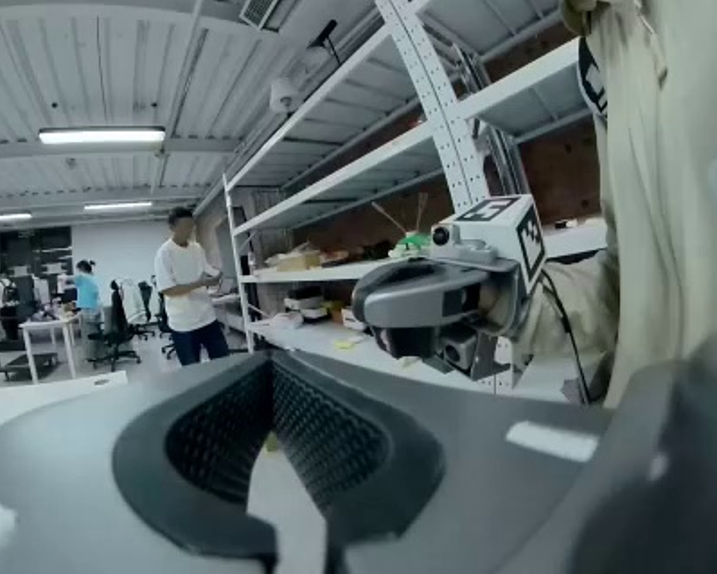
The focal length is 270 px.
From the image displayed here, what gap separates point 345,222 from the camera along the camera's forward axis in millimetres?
1790

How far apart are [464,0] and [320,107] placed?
72.3 centimetres

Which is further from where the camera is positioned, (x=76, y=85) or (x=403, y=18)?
(x=76, y=85)

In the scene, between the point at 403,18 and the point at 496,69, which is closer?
the point at 403,18

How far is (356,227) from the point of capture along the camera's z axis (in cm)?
174.1

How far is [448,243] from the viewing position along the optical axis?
0.820 feet

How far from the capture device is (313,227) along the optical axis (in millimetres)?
2023

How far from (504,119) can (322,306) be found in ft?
4.62

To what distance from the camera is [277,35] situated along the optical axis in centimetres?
113.0

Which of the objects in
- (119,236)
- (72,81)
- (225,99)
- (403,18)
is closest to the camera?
(403,18)

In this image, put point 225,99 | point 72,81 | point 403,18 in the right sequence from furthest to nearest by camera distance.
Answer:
point 225,99 > point 72,81 > point 403,18

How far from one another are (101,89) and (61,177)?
2068 mm

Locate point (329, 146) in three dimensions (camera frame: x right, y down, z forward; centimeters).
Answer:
(-14.8, -87.1, 155.0)

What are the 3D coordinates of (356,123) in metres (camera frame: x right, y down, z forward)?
(0.029, -0.888, 1.337)

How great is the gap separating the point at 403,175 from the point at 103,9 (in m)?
1.76

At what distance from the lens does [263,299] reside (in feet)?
8.59

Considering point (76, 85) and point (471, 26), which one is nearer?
point (471, 26)

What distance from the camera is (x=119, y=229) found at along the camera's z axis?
347.5 centimetres

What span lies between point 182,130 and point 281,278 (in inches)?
83.75

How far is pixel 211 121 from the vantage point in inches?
82.15

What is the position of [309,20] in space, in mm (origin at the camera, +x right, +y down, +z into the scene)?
(-166, -1409, 1013)

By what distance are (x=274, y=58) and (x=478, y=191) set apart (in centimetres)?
188.0

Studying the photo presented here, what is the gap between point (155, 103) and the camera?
59.04 inches
